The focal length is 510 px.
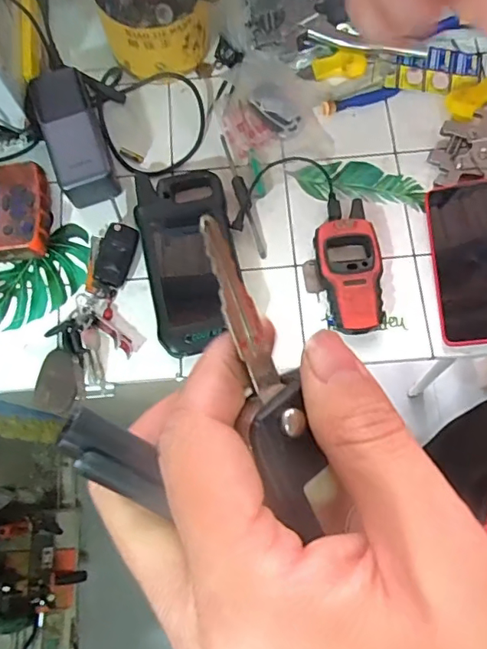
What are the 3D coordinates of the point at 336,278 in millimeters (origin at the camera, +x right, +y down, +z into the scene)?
(87, -43, 483)

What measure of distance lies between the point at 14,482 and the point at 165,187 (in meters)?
0.877

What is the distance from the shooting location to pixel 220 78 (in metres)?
0.551

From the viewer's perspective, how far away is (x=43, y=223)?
498mm

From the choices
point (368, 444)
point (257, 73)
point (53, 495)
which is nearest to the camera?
point (368, 444)

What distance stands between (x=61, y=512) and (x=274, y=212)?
0.836 meters

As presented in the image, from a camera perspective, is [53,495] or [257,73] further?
[53,495]

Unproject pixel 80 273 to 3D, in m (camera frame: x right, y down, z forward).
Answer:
(-0.163, -0.051, 0.516)

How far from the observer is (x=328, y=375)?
0.377 ft

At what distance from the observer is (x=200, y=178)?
20.26 inches

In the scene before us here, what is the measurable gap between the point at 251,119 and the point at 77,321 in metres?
0.277

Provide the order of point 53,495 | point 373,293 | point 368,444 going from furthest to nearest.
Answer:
point 53,495 → point 373,293 → point 368,444

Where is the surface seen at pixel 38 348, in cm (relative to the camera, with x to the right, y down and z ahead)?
(-19.6, 2.3, 49.2)

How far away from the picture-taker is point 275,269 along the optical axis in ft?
1.674

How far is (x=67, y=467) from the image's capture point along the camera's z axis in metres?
1.128

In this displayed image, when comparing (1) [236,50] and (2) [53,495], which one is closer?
(1) [236,50]

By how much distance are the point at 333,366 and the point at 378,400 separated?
12mm

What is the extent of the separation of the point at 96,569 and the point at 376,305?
956 millimetres

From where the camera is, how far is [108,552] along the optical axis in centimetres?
113.8

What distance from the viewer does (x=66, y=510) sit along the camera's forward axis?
42.00 inches

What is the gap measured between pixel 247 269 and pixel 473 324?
328 millimetres

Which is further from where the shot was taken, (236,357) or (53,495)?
(53,495)

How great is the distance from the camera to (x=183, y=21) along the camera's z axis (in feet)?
1.618
